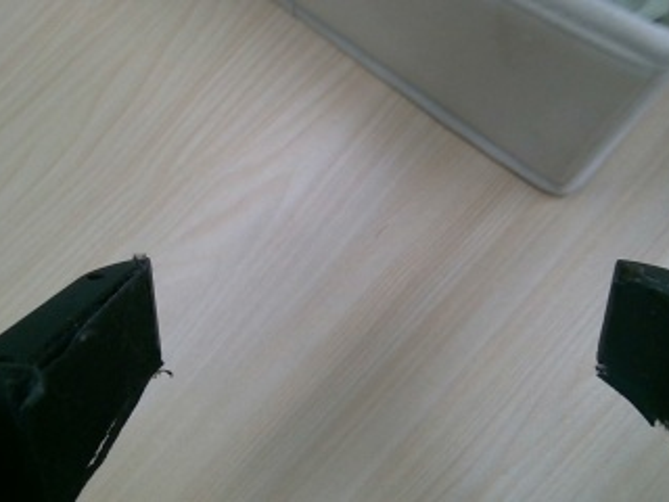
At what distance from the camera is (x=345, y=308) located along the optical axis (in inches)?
8.91

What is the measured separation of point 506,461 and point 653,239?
0.124m

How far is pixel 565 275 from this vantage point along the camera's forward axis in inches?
8.45

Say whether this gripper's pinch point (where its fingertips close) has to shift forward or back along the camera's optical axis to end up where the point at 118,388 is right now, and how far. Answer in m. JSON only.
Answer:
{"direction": "back", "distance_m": 0.040}

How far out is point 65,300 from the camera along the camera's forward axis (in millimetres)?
70

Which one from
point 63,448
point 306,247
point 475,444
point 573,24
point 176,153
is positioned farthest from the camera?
point 176,153

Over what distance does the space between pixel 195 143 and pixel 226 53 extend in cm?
6.1

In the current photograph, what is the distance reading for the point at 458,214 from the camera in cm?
23.0

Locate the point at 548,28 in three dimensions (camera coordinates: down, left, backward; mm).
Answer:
(-71, -68, -143)

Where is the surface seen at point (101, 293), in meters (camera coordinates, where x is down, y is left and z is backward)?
(0.007, 0.037, -0.072)

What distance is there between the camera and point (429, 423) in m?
0.207

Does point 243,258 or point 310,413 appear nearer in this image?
point 310,413

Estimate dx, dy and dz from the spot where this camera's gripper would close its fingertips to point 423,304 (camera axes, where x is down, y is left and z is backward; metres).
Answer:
(0.018, -0.033, -0.108)

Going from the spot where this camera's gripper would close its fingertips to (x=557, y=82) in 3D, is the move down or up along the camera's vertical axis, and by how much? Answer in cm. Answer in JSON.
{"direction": "up", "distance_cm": 6.8}

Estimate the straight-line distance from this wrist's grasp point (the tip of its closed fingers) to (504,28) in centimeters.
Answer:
10.8

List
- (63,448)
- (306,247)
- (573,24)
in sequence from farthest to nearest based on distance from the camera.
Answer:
(306,247)
(573,24)
(63,448)

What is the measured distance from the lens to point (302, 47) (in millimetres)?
268

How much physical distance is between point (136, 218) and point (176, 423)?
11.3 cm

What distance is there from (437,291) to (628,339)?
14.3 cm

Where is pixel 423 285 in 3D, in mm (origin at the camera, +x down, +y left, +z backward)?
(17, -44, -224)

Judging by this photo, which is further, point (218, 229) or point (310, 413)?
point (218, 229)

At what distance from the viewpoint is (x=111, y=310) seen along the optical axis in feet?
0.236

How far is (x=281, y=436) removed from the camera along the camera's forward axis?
215mm

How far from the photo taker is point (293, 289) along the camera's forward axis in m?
0.232

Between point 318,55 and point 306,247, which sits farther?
point 318,55

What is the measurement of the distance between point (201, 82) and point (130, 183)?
0.073 meters

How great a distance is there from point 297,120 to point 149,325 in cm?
19.4
